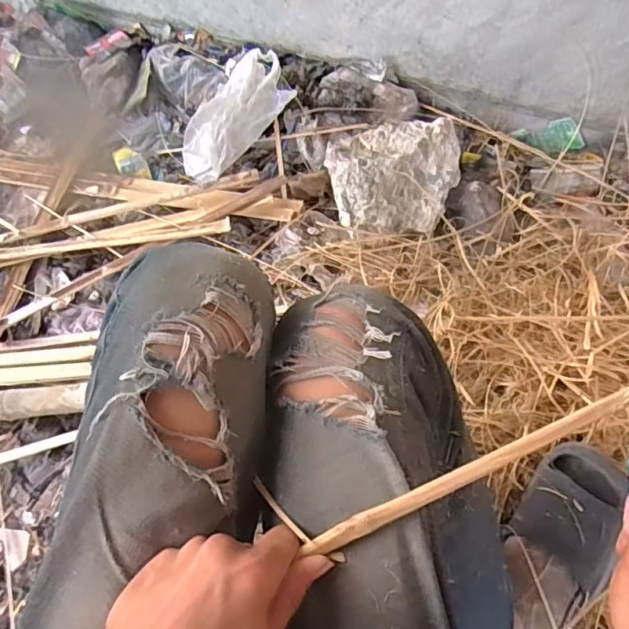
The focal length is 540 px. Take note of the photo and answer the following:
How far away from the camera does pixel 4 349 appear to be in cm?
84.6

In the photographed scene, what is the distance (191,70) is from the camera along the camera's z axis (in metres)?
1.065

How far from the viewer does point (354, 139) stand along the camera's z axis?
94.2 centimetres

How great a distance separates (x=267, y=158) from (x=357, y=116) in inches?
7.28

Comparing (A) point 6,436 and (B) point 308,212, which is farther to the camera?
(B) point 308,212

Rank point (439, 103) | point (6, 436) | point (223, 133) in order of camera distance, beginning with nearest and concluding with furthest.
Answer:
point (6, 436)
point (223, 133)
point (439, 103)

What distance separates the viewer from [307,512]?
34.9cm

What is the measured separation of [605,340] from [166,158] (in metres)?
0.810

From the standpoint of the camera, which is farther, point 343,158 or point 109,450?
point 343,158

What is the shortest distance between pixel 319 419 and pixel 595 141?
0.878 m

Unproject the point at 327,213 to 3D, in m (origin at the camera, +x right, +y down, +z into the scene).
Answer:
(0.024, -0.184, 0.989)

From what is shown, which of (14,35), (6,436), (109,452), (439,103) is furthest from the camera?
(14,35)

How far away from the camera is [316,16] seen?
982 mm

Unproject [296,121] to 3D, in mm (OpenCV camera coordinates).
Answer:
(-33, -348, 982)

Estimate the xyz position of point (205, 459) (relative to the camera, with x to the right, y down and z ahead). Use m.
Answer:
(-0.070, 0.092, 0.346)

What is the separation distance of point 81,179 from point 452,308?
686 mm

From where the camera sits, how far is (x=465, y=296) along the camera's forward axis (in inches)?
32.67

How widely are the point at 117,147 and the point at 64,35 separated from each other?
328 mm

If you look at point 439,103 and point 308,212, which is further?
point 439,103

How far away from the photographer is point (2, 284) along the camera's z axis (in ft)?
2.934

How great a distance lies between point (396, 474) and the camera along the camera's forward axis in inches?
13.62

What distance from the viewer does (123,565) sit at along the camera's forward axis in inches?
12.93

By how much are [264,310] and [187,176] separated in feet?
2.306
